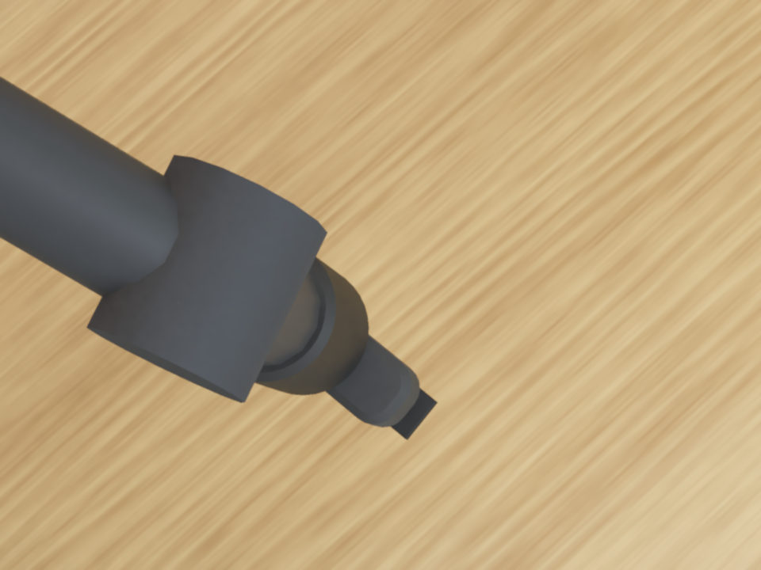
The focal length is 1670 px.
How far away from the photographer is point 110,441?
2.847 ft

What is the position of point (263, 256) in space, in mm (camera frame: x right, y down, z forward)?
(-34, -8, 486)

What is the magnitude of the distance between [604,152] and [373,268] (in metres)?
0.139

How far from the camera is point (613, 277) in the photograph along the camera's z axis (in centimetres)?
88.2

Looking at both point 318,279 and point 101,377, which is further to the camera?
point 101,377

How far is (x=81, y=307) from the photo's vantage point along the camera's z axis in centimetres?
88.0

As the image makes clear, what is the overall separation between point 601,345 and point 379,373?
0.876 feet

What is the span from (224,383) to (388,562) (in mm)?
392

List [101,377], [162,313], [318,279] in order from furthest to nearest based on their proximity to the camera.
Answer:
[101,377] > [318,279] > [162,313]

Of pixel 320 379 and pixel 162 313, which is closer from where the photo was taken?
pixel 162 313

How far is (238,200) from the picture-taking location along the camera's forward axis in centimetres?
48.4

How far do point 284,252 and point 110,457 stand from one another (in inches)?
15.93

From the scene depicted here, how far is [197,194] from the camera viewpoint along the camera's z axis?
486 mm

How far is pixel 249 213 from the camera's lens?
48.4cm

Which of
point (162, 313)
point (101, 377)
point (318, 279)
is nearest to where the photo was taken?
point (162, 313)

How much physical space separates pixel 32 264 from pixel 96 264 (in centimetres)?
41.4

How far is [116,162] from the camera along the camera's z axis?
485 mm

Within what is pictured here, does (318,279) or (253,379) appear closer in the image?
(253,379)

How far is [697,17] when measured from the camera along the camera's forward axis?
907 mm

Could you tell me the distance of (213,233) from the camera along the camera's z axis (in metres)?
0.482

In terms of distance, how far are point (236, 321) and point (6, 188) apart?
0.247ft

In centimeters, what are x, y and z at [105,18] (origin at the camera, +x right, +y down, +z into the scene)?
(-15.0, -14.5, 90.7)

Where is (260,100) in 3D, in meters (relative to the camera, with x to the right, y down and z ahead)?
(-0.065, -0.099, 0.899)
